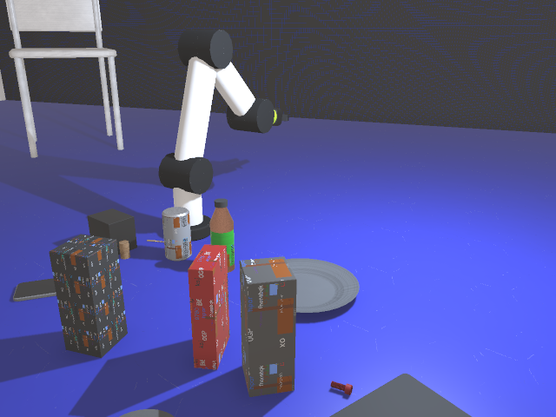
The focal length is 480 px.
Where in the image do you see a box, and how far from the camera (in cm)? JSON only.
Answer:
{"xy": [209, 306], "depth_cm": 76.3}

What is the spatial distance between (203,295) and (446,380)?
0.42 m

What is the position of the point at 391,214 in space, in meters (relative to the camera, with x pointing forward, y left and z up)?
(1.510, -0.357, -0.018)

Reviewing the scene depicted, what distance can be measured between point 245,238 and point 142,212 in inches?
15.54

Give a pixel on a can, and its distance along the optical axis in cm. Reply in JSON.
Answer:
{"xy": [176, 233], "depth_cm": 116.1}

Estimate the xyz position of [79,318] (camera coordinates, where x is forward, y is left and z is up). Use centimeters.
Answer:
(81.5, 33.7, -18.7)

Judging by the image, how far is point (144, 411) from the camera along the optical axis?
65.0 centimetres

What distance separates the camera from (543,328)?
3.024 ft

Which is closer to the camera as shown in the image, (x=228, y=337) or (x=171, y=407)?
(x=171, y=407)

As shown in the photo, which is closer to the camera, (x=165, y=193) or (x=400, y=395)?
(x=400, y=395)

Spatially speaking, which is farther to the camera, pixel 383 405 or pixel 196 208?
pixel 196 208

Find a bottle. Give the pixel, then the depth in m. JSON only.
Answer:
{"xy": [223, 230], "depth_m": 1.093}

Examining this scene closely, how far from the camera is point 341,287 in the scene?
105.2 cm

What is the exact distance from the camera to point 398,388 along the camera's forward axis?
746 millimetres

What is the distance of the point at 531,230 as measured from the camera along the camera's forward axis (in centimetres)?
138.8

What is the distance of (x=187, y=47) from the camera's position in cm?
124.9

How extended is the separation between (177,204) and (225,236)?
261 mm

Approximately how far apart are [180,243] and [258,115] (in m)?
0.45

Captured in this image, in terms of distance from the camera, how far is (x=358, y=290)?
3.326ft

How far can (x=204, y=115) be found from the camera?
4.157ft
